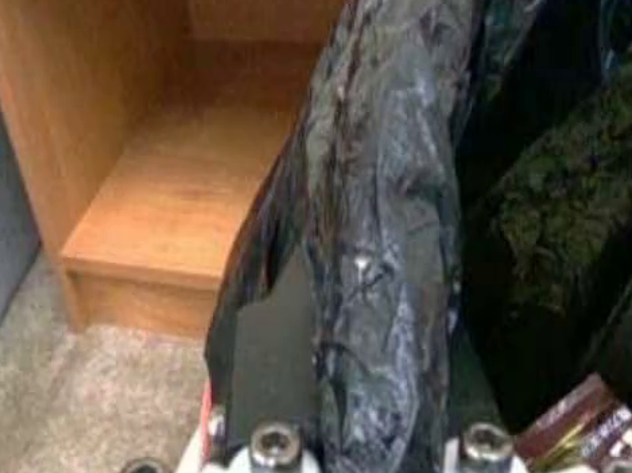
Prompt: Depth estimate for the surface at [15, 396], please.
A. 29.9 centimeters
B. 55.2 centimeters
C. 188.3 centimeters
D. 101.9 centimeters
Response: B

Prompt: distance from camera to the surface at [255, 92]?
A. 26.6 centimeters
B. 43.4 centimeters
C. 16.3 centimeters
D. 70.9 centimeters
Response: D

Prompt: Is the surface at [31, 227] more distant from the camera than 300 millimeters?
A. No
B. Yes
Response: B

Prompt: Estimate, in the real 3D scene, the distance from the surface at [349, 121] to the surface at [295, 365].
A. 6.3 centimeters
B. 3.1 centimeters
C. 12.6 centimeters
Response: B

